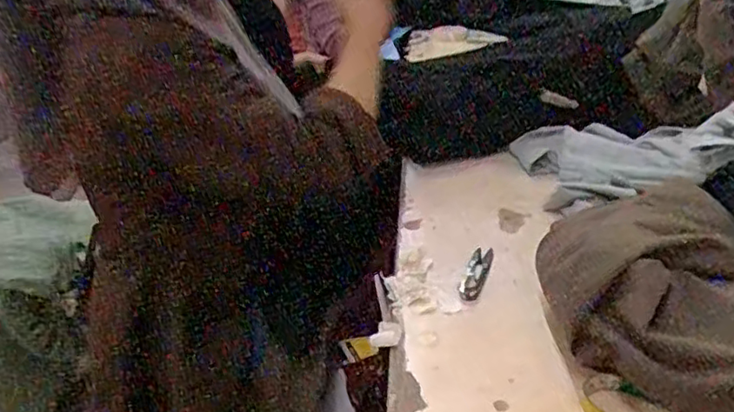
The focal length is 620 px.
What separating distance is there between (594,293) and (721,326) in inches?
3.51

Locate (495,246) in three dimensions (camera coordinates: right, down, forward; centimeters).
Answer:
(14.6, 4.6, 71.0)

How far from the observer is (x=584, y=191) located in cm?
75.9

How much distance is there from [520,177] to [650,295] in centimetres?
40.3

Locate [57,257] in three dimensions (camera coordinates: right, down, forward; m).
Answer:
(-0.617, 0.103, 1.243)

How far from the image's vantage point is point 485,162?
927 millimetres

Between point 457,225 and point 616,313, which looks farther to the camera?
point 457,225

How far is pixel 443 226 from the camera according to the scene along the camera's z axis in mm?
763

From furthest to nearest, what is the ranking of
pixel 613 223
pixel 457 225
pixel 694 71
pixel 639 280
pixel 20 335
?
1. pixel 20 335
2. pixel 694 71
3. pixel 457 225
4. pixel 613 223
5. pixel 639 280

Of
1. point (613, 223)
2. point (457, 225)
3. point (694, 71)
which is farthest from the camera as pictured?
point (694, 71)

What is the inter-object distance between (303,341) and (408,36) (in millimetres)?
1085

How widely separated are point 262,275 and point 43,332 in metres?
0.81

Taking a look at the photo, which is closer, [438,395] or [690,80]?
[438,395]

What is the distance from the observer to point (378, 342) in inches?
22.27

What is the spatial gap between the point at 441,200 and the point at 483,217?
0.267 ft

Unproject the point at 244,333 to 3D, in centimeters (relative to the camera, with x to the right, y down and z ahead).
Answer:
(-14.9, 15.5, 75.9)

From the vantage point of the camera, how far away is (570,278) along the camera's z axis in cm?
51.4

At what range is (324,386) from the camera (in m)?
0.83

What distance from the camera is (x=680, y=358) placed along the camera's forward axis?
17.38 inches

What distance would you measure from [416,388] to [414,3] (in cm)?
132.5

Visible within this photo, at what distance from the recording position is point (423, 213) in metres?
0.79

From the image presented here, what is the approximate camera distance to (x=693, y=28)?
923 millimetres

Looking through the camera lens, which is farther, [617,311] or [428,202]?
[428,202]
